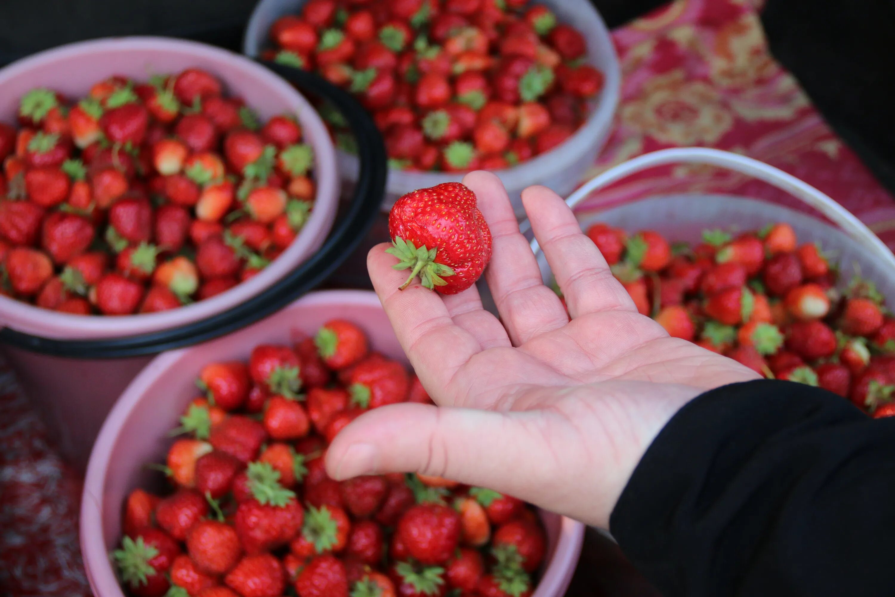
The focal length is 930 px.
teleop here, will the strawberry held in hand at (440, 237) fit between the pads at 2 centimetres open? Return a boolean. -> false
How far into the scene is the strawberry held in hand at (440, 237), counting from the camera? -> 31.0 centimetres
